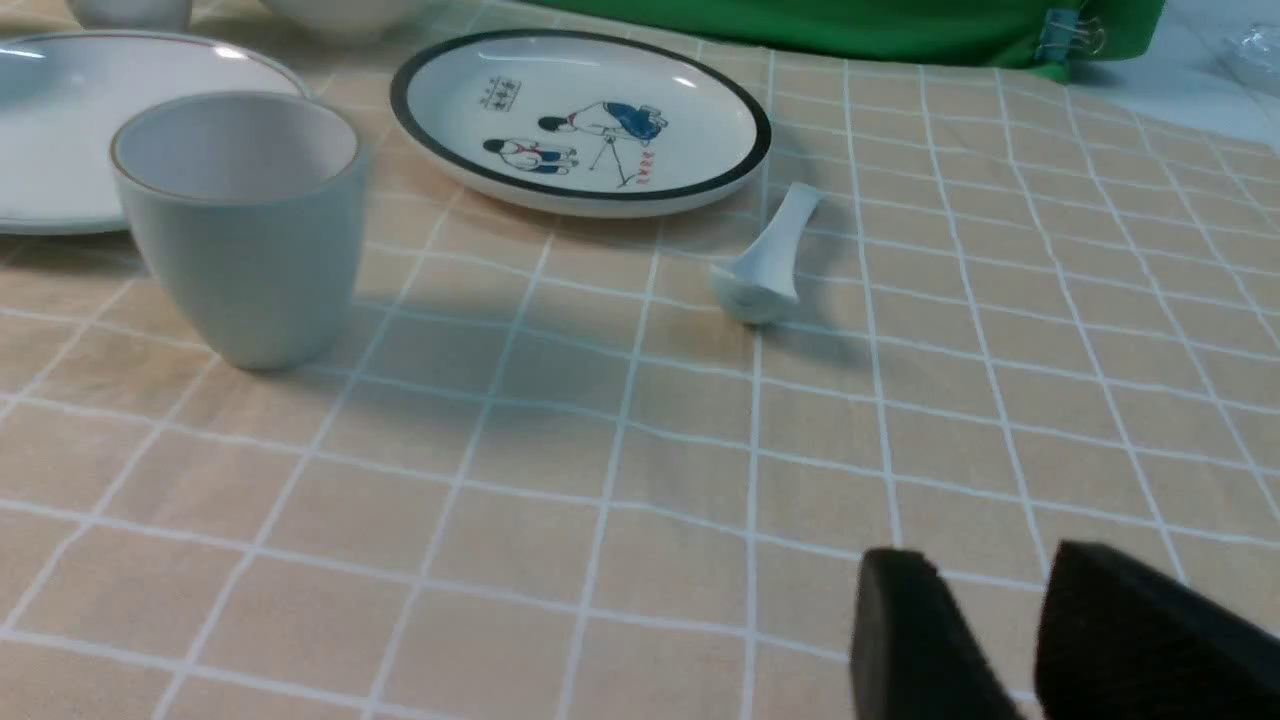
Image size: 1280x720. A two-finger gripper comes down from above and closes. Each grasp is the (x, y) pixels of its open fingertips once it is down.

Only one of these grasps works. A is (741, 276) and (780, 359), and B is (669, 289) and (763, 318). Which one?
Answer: A

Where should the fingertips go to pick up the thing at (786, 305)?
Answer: [[665, 317], [840, 308]]

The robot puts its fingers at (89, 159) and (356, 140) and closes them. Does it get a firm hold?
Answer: No

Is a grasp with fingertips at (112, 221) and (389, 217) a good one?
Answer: Yes

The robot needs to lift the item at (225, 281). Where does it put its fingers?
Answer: [[98, 236], [394, 211]]

